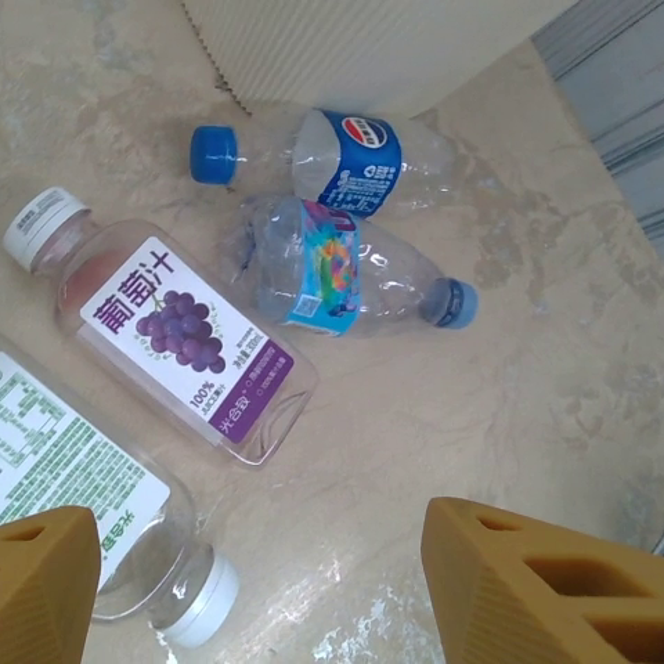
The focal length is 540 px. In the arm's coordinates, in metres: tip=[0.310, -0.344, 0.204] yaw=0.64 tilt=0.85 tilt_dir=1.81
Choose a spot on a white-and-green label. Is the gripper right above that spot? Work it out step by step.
White-and-green label: pixel (36, 464)
Spot straight below the gripper: (112, 509)
Error right in the picture ~ -0.031 m
Error up in the picture ~ 0.017 m
Picture right, in the arm's axes = (cos(yaw), sin(yaw)) = (cos(0.64), sin(0.64)) = (0.802, 0.597)
Picture up, in the arm's axes = (-sin(yaw), cos(yaw)) = (-0.597, 0.802)
Move = error right * picture right + error up * picture up = -0.031 * (0.802, 0.597) + 0.017 * (-0.597, 0.802) = (-0.035, -0.005) m
New position = tip + move = (0.310, -0.344) + (-0.035, -0.005) = (0.275, -0.349) m
Distance to move = sqrt((-0.035)**2 + (-0.005)**2) = 0.035 m
Lined up (within 0.02 m)? 0.035 >= 0.02, so no
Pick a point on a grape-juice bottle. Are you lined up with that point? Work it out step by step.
Grape-juice bottle: pixel (181, 346)
Spot straight below the gripper: (112, 509)
Error right in the picture ~ 0.025 m
Error up in the picture ~ 0.071 m
Picture right, in the arm's axes = (cos(yaw), sin(yaw)) = (cos(0.64), sin(0.64)) = (0.802, 0.597)
Picture up, in the arm's axes = (-sin(yaw), cos(yaw)) = (-0.597, 0.802)
Move = error right * picture right + error up * picture up = 0.025 * (0.802, 0.597) + 0.071 * (-0.597, 0.802) = (-0.022, 0.072) m
New position = tip + move = (0.310, -0.344) + (-0.022, 0.072) = (0.288, -0.272) m
Distance to move = sqrt((-0.022)**2 + 0.072**2) = 0.075 m
Lined up (within 0.02 m)? 0.075 >= 0.02, so no
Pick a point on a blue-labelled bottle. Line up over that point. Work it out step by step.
Blue-labelled bottle: pixel (352, 159)
Spot straight below the gripper: (112, 509)
Error right in the picture ~ 0.109 m
Error up in the picture ~ 0.182 m
Picture right, in the arm's axes = (cos(yaw), sin(yaw)) = (cos(0.64), sin(0.64)) = (0.802, 0.597)
Picture up, in the arm's axes = (-sin(yaw), cos(yaw)) = (-0.597, 0.802)
Move = error right * picture right + error up * picture up = 0.109 * (0.802, 0.597) + 0.182 * (-0.597, 0.802) = (-0.021, 0.211) m
New position = tip + move = (0.310, -0.344) + (-0.021, 0.211) = (0.289, -0.133) m
Distance to move = sqrt((-0.021)**2 + 0.211**2) = 0.212 m
Already lined up (within 0.02 m)? 0.212 >= 0.02, so no
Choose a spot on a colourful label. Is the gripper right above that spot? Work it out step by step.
Colourful label: pixel (327, 270)
Spot straight below the gripper: (112, 509)
Error right in the picture ~ 0.094 m
Error up in the picture ~ 0.117 m
Picture right, in the arm's axes = (cos(yaw), sin(yaw)) = (cos(0.64), sin(0.64)) = (0.802, 0.597)
Picture up, in the arm's axes = (-sin(yaw), cos(yaw)) = (-0.597, 0.802)
Move = error right * picture right + error up * picture up = 0.094 * (0.802, 0.597) + 0.117 * (-0.597, 0.802) = (0.006, 0.150) m
New position = tip + move = (0.310, -0.344) + (0.006, 0.150) = (0.316, -0.194) m
Distance to move = sqrt(0.006**2 + 0.150**2) = 0.150 m
Lined up (within 0.02 m)? 0.150 >= 0.02, so no
